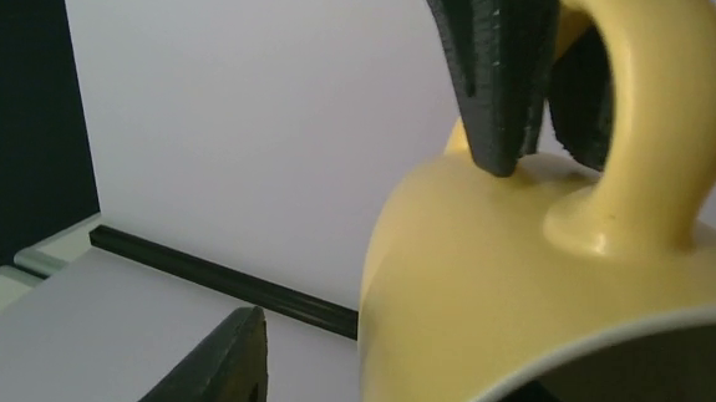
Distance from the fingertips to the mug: 4.5 centimeters.
